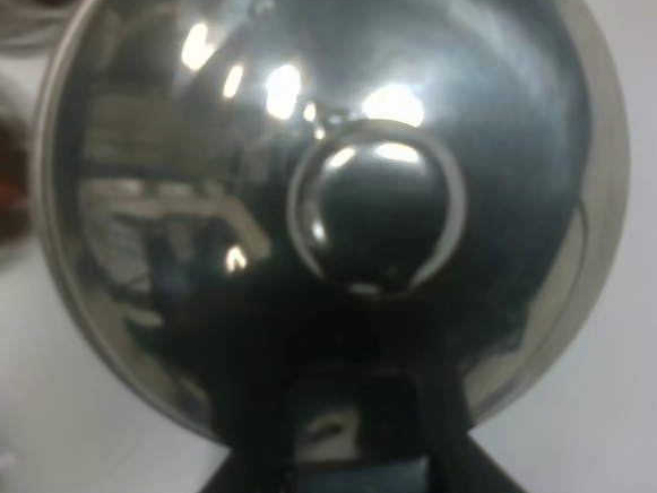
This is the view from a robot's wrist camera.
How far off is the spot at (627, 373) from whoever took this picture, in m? Roughly 0.408 m.
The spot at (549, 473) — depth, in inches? Looks like 16.7 in.
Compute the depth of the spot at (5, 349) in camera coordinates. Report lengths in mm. I'd say 319 mm.
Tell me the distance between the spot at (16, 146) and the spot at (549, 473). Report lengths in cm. I get 34.9 cm.
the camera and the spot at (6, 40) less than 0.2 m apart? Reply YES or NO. NO
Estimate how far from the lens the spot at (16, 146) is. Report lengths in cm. Maybe 29.9 cm.
